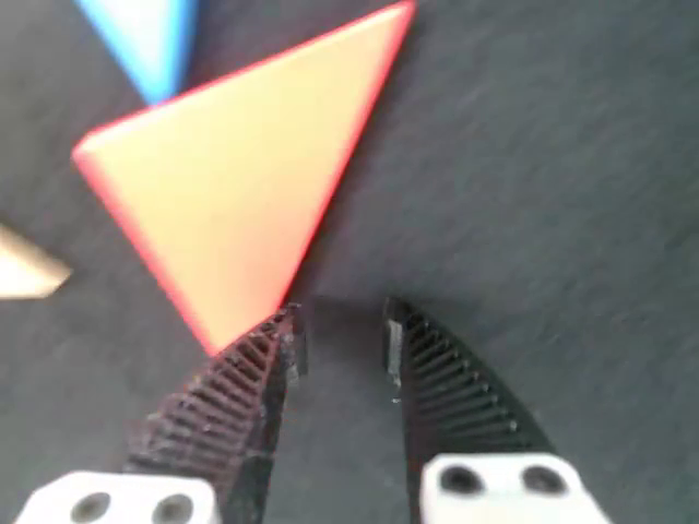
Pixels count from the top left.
Q1. Going by depth from the camera, is the spot at pixel x=345, y=425 the nearer one relative to the spot at pixel x=261, y=341? (yes/no)
A1. no

Q2. Estimate the distance from the camera to the spot at pixel x=601, y=222. In m, please.
A2. 0.110 metres

Q3. Find the depth of the spot at pixel x=18, y=195. In m, please.
A3. 0.114 metres

Q4. Give the depth of the spot at pixel x=532, y=134 relative to the camera. In m, please.
A4. 0.102 metres

Q5. i need the depth for the spot at pixel x=398, y=84
In m, please.
A5. 0.099 metres

Q6. What's the distance from my viewpoint to the spot at pixel x=522, y=35, in m?
A6. 0.094 metres

